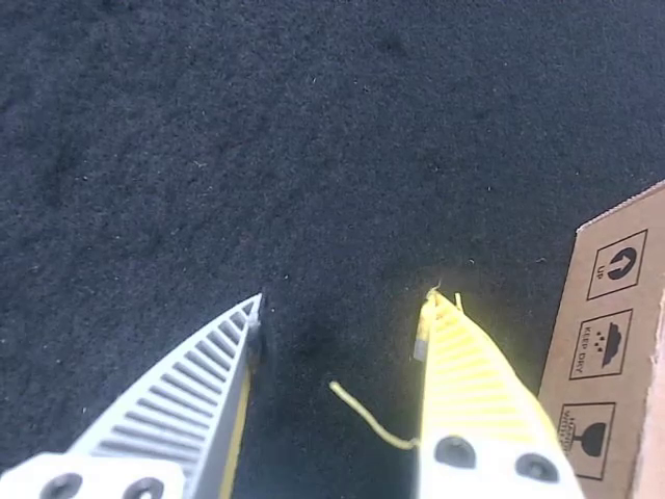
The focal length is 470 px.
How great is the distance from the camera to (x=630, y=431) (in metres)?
0.124

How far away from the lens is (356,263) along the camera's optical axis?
0.578 ft

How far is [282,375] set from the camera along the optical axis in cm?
15.7

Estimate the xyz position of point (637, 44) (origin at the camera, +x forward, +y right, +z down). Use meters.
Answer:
(0.255, 0.172, -0.108)

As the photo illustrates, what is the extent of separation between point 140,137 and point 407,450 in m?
0.146

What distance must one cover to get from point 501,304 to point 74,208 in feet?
0.522

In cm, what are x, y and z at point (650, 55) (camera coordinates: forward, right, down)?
(25.5, 17.9, -10.2)

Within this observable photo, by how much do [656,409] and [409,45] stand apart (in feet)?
0.570

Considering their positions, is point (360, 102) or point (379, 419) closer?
point (379, 419)

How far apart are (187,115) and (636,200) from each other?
0.168 m

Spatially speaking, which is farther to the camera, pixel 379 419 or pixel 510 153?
pixel 510 153

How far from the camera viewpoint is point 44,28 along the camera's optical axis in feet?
0.615

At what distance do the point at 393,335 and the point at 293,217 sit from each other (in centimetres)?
5.7

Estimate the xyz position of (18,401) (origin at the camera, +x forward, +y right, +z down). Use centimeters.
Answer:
(14.0, -9.0, 4.7)

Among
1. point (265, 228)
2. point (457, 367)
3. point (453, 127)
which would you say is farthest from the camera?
point (453, 127)

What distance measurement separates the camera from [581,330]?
16.5cm

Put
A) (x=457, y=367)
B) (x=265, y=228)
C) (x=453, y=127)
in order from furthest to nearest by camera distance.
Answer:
(x=453, y=127)
(x=265, y=228)
(x=457, y=367)

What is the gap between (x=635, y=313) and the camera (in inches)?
5.59

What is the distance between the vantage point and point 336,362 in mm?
162

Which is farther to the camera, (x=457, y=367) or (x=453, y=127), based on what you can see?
(x=453, y=127)

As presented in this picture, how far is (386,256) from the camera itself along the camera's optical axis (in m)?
0.179

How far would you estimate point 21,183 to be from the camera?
16.4 cm

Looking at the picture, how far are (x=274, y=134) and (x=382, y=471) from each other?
12.9 centimetres
